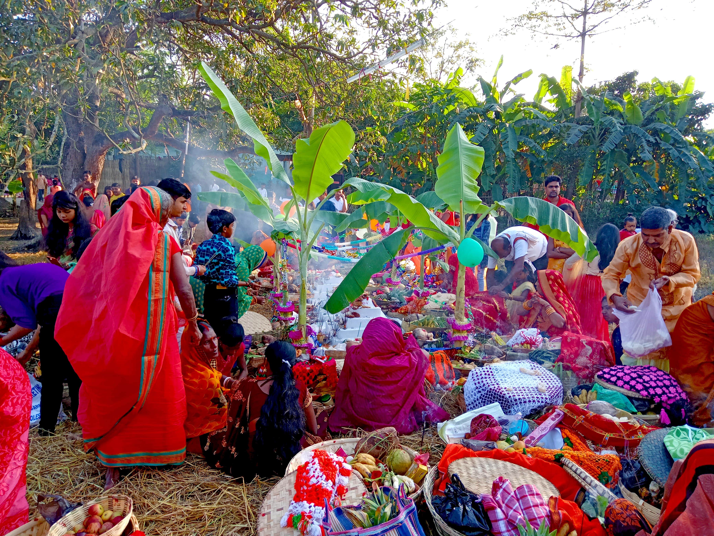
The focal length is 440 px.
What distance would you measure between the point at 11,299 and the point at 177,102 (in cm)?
745

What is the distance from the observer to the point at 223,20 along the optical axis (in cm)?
707

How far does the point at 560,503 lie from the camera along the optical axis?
2361mm

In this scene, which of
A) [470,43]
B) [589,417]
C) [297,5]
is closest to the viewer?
[589,417]

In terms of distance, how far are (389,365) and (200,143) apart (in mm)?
9767

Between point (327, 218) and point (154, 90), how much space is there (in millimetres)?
5655

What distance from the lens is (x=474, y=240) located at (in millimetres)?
4523

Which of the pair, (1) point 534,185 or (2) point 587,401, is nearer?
(2) point 587,401

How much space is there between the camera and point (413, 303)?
640cm

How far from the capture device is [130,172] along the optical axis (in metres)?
18.3

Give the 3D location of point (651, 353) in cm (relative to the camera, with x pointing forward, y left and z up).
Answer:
(404, -272, -79)

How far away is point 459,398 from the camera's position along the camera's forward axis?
13.2 feet

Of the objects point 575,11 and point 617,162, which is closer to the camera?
point 617,162

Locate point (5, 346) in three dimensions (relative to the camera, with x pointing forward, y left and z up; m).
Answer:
(3.80, 3.06, -0.68)

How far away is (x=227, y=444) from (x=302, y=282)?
2.21m

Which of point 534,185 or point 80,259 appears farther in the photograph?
point 534,185

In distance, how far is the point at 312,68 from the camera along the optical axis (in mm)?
7777

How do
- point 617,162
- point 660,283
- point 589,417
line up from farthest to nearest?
1. point 617,162
2. point 660,283
3. point 589,417

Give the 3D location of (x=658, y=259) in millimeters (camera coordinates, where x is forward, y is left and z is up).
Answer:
(4195, -2897, 85)

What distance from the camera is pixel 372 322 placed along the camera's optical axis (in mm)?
3758

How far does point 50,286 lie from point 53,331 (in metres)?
0.36

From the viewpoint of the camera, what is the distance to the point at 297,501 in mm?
2293

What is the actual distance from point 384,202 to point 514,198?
192 cm
